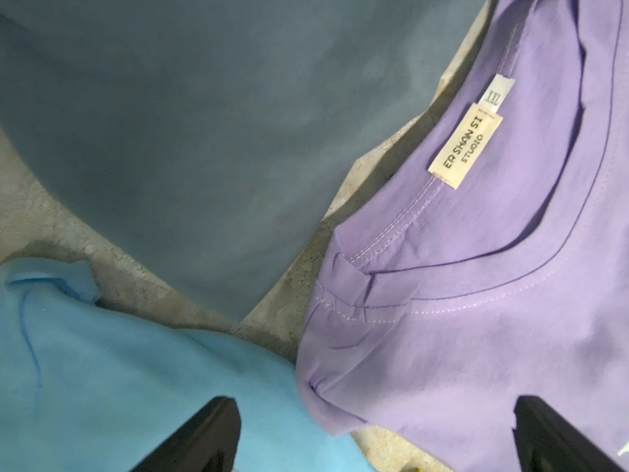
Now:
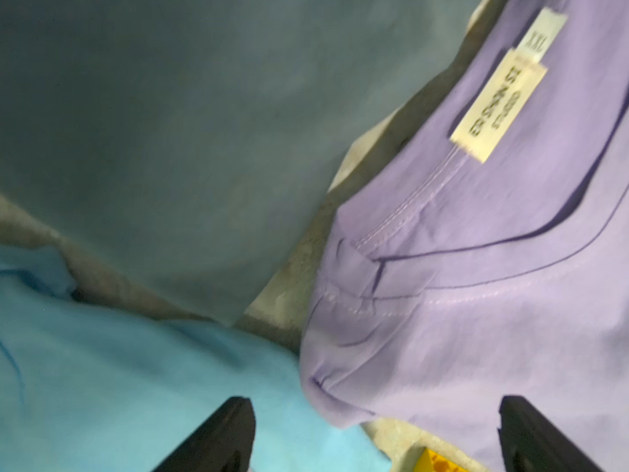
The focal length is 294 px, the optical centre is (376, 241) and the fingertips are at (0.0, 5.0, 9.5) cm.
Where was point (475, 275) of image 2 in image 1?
[455, 288]
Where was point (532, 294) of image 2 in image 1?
[508, 306]
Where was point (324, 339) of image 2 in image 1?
[320, 343]
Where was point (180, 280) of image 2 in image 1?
[198, 283]
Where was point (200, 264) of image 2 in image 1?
[216, 268]
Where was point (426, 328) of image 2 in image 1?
[412, 336]
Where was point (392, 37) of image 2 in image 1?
[380, 88]
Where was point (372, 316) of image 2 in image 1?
[363, 323]
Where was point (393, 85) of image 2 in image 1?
[381, 122]
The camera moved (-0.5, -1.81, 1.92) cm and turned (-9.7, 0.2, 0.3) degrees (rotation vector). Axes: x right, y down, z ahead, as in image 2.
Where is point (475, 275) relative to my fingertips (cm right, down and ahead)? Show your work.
Same point in image 1: (455, 288)
Lens distortion: small
With the camera's turn undone = (455, 288) rotated by (9.7, -0.2, -0.3) degrees = (453, 237)
Disparity in y = 237 - 275 = -38 px
Pixels from centre = 237 - 241 = -4 px
Depth = (focal length * move down - pixels from centre * move ahead) / disparity = (294 * (-1.81) - (-4) * 1.92) / (-38) = (-532.14 - (-7.68)) / (-38) = -524.46 / (-38) = 13.8 cm
Right of the camera = (x - centre x) * depth / focal length = (475 - 376) * 13.8 / 294 = 4.6 cm
Down from the camera = (y - centre y) * depth / focal length = (275 - 241) * 13.8 / 294 = 1.6 cm
Offset = (right, down, depth) - fingertips = (4.6, 1.6, 13.8) - (0.0, 5.0, 9.5) = (4.6, -3.4, 4.3) cm
Would closing now pinch that exact spot? no
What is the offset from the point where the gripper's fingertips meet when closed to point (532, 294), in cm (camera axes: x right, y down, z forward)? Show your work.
Same point in image 1: (508, 306)
Lens distortion: small
With the camera's turn undone = (508, 306) rotated by (9.7, -0.2, -0.3) degrees = (504, 254)
Disparity in y = 254 - 294 = -40 px
Pixels from centre = 254 - 241 = 13 px
Depth = (focal length * move down - pixels from centre * move ahead) / disparity = (294 * (-1.81) - 13 * 1.92) / (-40) = (-532.14 - 24.96) / (-40) = -557.1 / (-40) = 13.9 cm
Right of the camera = (x - centre x) * depth / focal length = (532 - 376) * 13.9 / 294 = 7.4 cm
Down from the camera = (y - centre y) * depth / focal length = (294 - 241) * 13.9 / 294 = 2.5 cm
Offset = (right, down, depth) - fingertips = (7.4, 2.5, 13.9) - (0.0, 5.0, 9.5) = (7.4, -2.5, 4.4) cm
Would closing now pinch that exact spot? no
